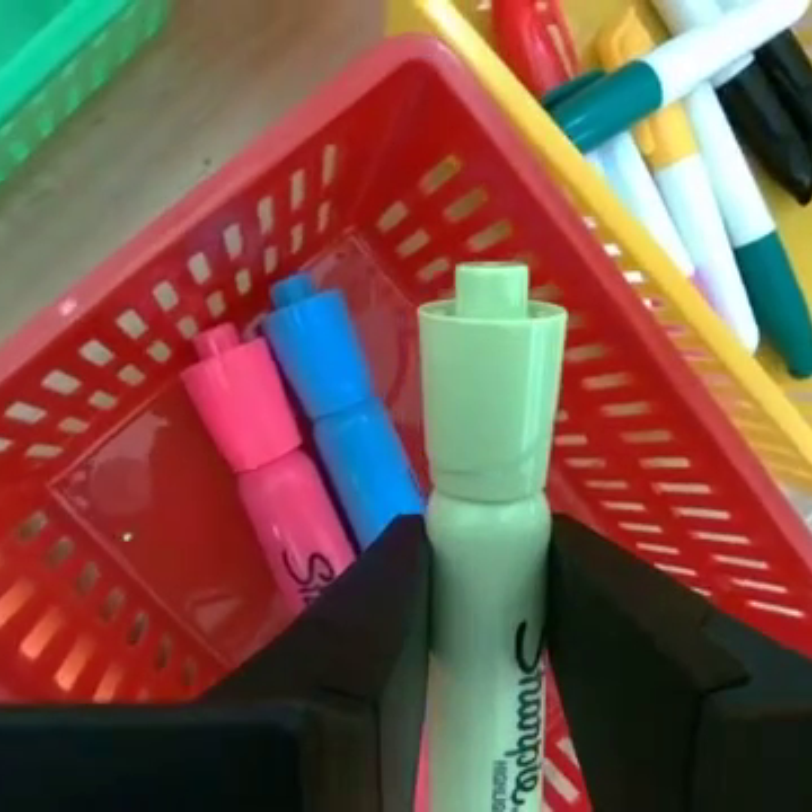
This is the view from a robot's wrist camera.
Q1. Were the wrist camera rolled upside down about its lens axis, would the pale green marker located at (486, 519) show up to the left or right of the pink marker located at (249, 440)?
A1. left

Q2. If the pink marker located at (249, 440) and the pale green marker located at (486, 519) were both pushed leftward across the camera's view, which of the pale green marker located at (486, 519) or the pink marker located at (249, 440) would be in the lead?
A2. the pink marker

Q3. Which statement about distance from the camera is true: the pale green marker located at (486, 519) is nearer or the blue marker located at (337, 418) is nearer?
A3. the pale green marker is nearer

